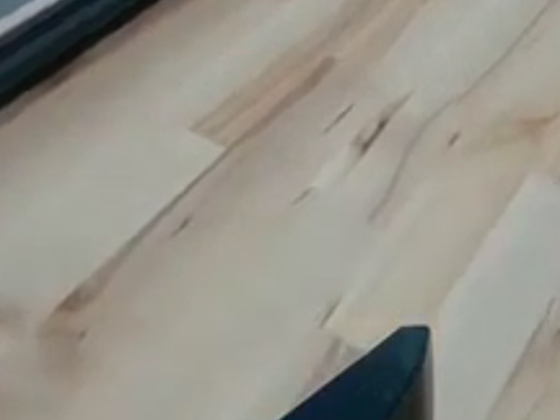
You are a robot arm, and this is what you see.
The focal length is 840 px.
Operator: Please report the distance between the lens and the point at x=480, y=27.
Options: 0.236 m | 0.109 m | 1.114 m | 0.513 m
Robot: 0.513 m
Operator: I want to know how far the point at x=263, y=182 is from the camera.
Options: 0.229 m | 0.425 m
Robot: 0.425 m
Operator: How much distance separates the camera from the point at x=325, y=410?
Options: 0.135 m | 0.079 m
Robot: 0.079 m
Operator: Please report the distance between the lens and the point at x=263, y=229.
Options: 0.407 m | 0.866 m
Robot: 0.407 m
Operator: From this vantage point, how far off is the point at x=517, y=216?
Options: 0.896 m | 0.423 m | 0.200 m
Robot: 0.423 m
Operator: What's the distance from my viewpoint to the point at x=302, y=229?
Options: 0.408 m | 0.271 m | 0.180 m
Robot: 0.408 m
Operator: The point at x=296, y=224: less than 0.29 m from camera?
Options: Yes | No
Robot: No
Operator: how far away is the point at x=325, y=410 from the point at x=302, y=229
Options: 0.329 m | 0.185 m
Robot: 0.329 m
